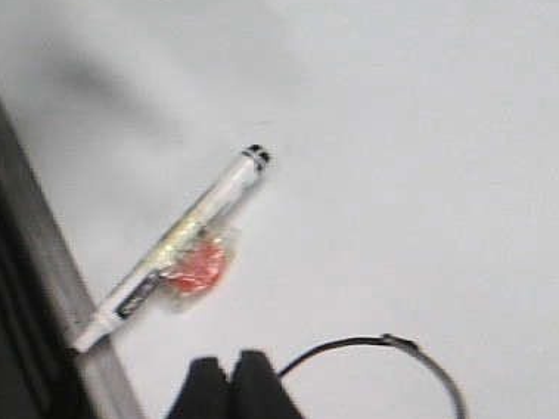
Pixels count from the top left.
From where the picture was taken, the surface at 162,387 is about 0.34 m away.
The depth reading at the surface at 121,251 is 0.38 m.
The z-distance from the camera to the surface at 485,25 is 0.38 m.
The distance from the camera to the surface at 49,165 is 0.42 m.
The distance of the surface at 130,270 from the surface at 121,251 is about 0.03 m.
